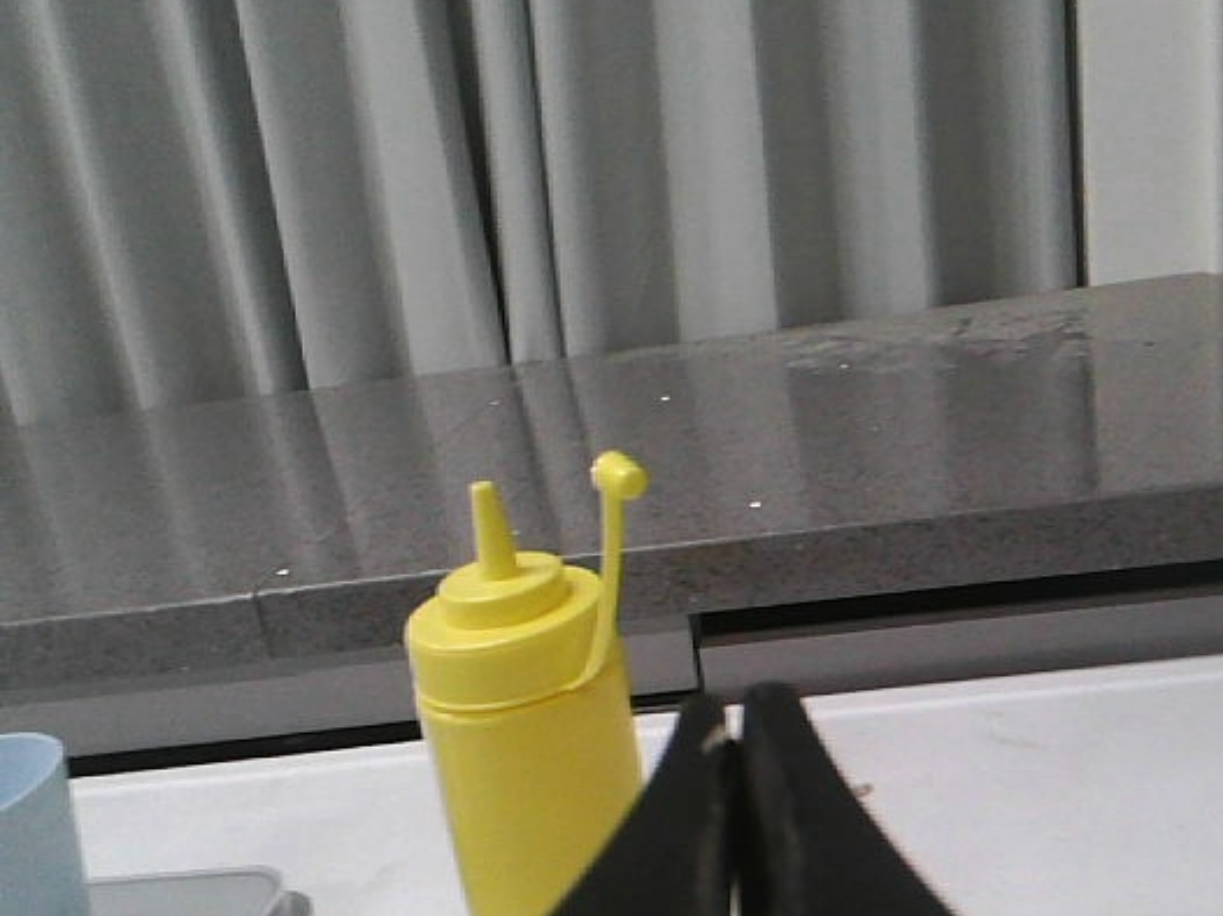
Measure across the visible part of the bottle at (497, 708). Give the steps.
True size: about 6.1 cm
Opposite edges: (418, 707), (627, 710)
Size in pixels = sqrt((627 - 418)^2 + (710 - 707)^2) = 209 px
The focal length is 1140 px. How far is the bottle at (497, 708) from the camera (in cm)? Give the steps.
Distance = focal length * true size / size in pixels = 1140 * 6.1 / 209 = 33.3 cm
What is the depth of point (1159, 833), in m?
0.456
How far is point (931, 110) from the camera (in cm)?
112.0
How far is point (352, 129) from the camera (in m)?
1.164
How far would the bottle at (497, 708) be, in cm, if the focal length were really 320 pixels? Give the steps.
Distance = focal length * true size / size in pixels = 320 * 6.1 / 209 = 9.3 cm
